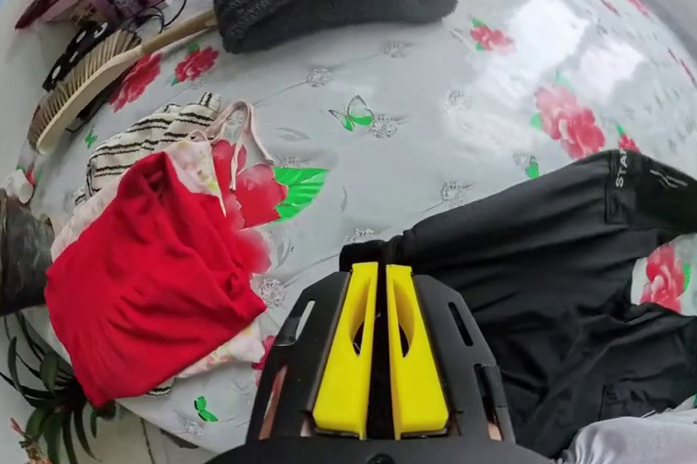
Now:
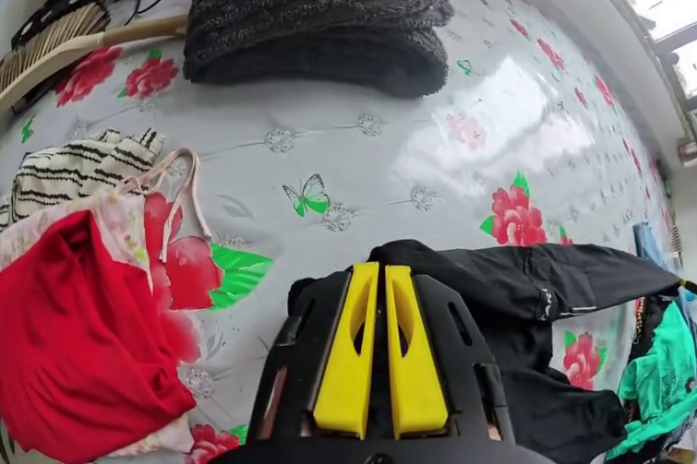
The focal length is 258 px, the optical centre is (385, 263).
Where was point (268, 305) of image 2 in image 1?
[328, 209]
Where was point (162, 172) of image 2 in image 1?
[223, 122]
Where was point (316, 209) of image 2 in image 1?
[362, 123]
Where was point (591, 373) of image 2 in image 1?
[677, 290]
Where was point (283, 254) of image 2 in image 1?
[338, 163]
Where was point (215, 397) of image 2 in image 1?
[285, 303]
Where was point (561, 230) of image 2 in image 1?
[619, 128]
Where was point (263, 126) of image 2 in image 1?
[303, 71]
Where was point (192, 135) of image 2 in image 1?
[243, 91]
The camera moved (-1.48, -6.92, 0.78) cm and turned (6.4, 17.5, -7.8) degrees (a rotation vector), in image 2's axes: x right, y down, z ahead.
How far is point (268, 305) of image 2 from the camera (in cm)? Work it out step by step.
Same point in image 1: (328, 209)
Lens distortion: too large to triangulate
Estimated depth ≈ 19.7 cm
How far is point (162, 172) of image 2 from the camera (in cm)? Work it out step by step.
Same point in image 1: (223, 122)
Lens distortion: too large to triangulate
Estimated depth ≈ 16.4 cm
